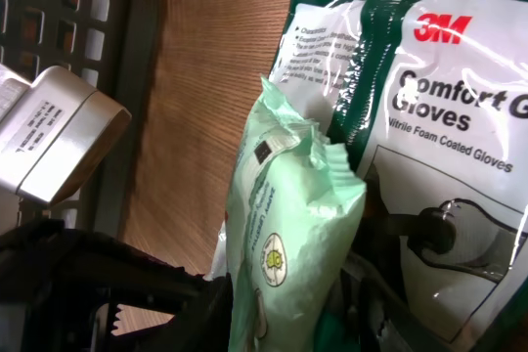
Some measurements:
Where do I need to move, side to side and up and down, to be pointing at the package at pixel <296, 191> (millimeters)?
1 mm to the right, then 37 mm up
Tell me how far into the scene the package at pixel <296, 191> sits, measured from the camera. (in millimeters)
Around 74 mm
